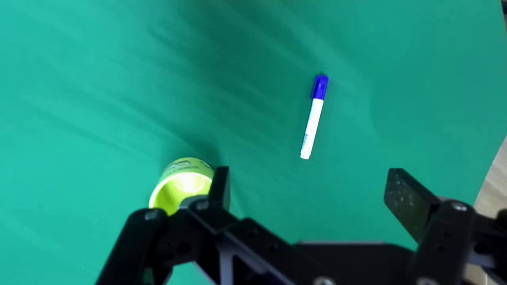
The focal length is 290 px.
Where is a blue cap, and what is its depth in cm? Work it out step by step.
Location: (321, 78)
Opposite edges: (317, 98), (322, 74)
Span in pixels = sqrt((322 - 317)^2 + (98 - 74)^2) = 25 px
True span ≈ 3.7 cm
Distance from the camera = focal length * true span / span in pixels = 290 * 3.7 / 25 = 42.9 cm
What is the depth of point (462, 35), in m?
0.500
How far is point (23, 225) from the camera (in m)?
0.395
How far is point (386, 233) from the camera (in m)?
0.533
